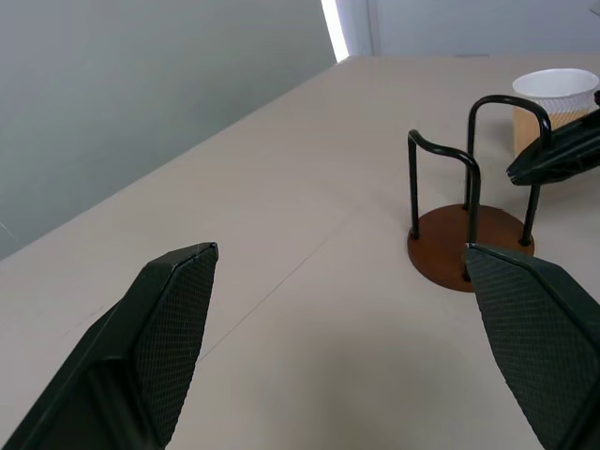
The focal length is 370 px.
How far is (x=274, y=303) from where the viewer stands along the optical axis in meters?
0.328

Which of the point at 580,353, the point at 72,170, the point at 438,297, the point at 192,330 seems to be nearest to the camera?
the point at 580,353

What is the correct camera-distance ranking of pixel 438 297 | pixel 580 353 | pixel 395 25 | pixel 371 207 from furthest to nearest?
pixel 395 25 > pixel 371 207 > pixel 438 297 > pixel 580 353

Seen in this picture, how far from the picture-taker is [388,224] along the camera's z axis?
37.0 centimetres

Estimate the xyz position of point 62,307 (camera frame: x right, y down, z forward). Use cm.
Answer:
(-26.4, 9.1, 40.7)

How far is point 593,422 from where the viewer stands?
5.9cm

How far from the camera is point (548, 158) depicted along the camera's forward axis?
24.1cm

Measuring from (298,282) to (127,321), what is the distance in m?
0.282

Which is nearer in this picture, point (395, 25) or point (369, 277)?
point (369, 277)

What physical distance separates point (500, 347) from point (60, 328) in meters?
0.426

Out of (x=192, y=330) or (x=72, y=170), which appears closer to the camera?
(x=192, y=330)

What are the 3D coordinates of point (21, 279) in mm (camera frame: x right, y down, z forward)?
(-376, 72, 493)

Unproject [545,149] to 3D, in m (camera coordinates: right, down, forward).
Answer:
(0.167, -0.052, 0.246)

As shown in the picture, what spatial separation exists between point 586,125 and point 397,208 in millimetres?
176

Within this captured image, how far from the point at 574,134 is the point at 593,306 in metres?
0.230

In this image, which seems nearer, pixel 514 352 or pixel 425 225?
pixel 514 352

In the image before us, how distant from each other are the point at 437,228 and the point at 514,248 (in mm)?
66

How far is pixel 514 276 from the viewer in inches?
3.12

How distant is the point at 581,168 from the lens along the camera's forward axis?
237 mm

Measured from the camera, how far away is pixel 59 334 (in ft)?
1.228

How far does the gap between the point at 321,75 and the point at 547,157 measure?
71.9cm

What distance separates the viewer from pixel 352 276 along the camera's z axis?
12.98 inches

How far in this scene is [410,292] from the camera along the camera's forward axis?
0.300 m
